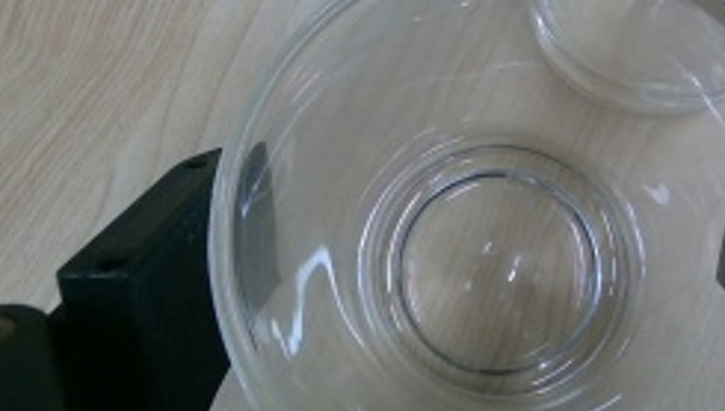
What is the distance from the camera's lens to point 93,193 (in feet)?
0.573

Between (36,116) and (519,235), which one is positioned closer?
(519,235)

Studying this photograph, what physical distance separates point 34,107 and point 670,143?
0.165 meters

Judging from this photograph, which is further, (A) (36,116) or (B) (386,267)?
(A) (36,116)

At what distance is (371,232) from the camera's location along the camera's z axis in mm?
152

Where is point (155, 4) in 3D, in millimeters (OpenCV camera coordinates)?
(-56, -56, 182)

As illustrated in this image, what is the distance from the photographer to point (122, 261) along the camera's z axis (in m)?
0.071

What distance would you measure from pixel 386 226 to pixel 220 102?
0.188ft

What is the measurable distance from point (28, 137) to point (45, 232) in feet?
0.087

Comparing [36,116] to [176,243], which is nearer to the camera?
[176,243]

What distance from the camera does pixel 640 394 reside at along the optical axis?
0.133 m

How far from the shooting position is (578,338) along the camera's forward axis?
0.467 feet

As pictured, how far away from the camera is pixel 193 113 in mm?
174

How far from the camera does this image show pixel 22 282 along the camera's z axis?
174 millimetres

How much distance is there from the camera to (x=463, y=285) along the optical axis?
0.151m

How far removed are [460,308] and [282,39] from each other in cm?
8.5

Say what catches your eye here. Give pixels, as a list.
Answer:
- clear round drinking glass [528,252]

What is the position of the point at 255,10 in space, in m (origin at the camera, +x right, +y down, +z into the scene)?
(-0.028, -0.053, 0.177)
